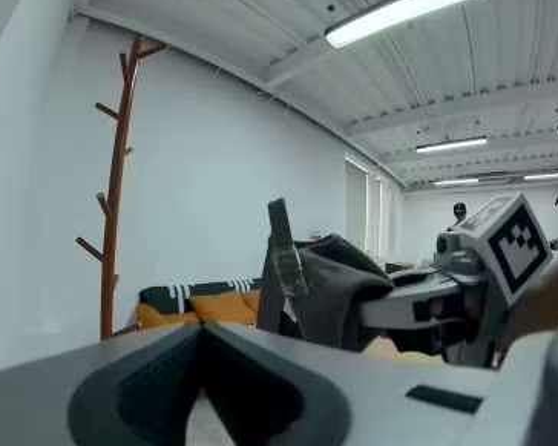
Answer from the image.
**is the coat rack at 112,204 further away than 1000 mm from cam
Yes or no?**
No.

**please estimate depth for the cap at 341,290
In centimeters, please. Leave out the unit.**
19.6

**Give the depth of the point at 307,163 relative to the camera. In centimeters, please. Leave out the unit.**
284.8

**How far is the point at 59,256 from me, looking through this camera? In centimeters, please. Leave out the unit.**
93.2

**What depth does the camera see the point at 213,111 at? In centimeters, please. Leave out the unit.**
180.6

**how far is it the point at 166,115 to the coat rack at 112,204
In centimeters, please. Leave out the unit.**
134.7

